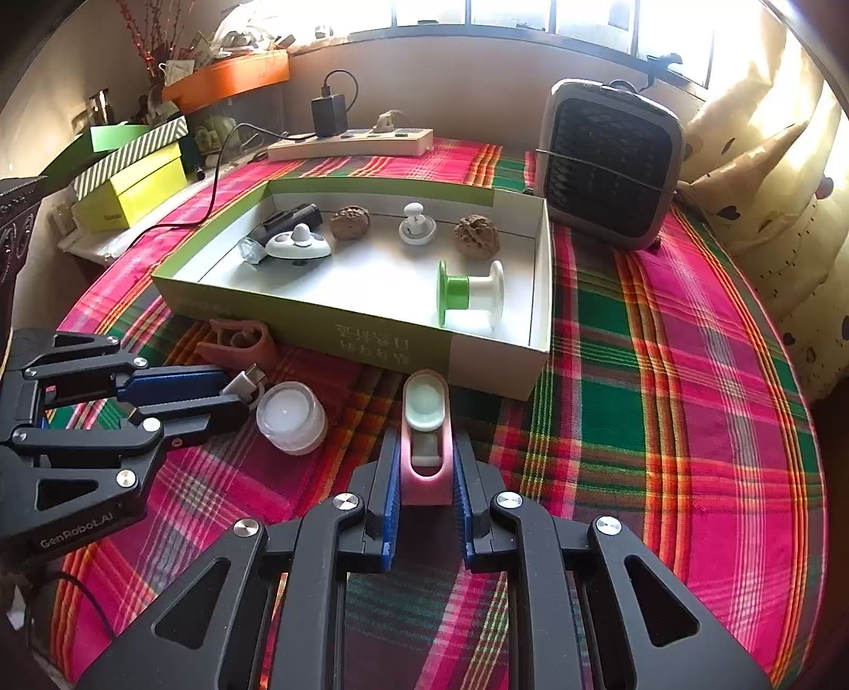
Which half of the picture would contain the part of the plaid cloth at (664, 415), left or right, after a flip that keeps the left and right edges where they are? right
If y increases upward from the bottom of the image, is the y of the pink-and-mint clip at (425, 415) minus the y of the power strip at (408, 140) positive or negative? negative
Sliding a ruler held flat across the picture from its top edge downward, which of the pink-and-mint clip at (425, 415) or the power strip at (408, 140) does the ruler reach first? the power strip
